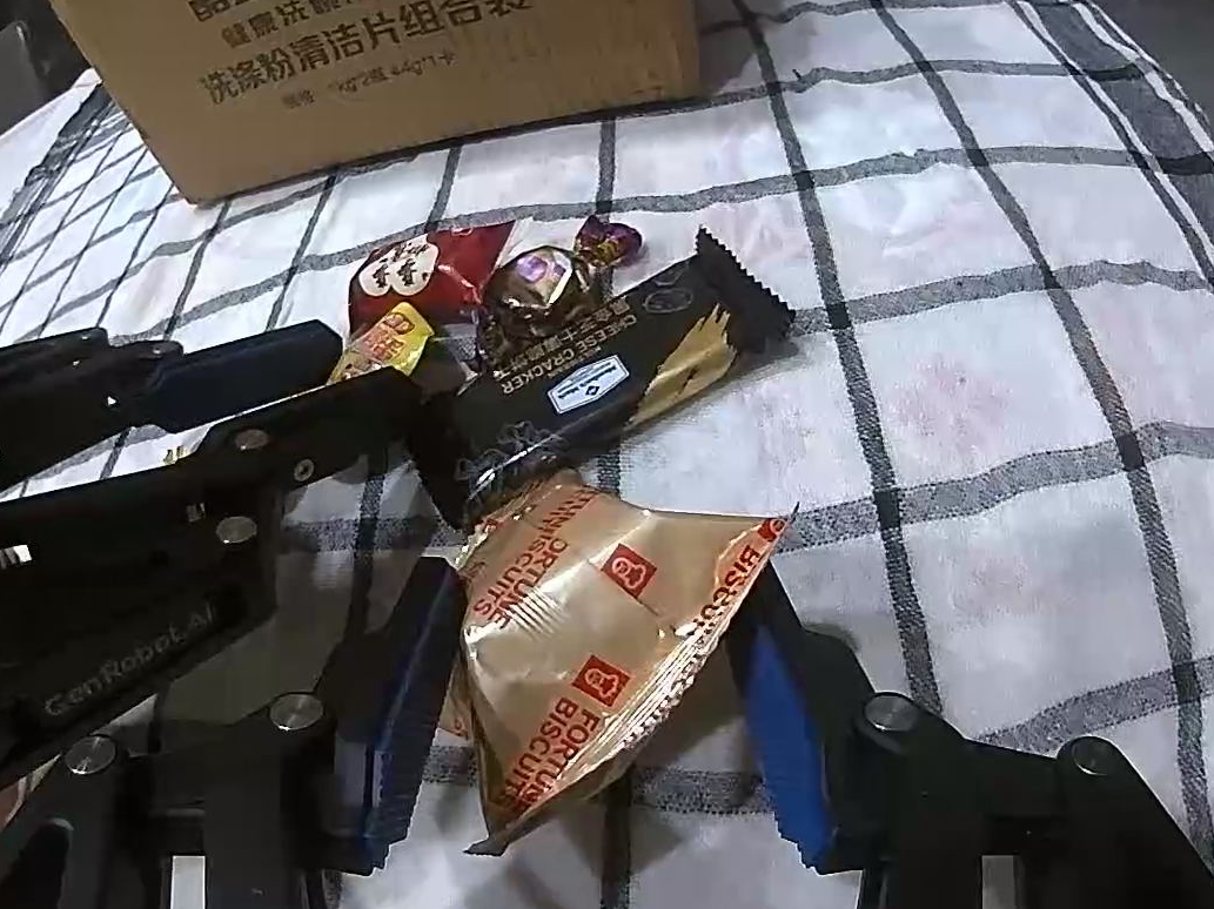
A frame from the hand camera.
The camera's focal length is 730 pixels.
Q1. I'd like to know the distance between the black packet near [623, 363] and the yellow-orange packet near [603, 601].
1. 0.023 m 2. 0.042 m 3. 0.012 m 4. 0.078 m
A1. 4

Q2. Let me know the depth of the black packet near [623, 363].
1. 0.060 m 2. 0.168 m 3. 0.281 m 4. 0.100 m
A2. 2

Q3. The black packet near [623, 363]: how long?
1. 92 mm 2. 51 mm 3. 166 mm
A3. 1

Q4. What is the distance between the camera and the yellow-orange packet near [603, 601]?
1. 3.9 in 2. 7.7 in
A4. 1

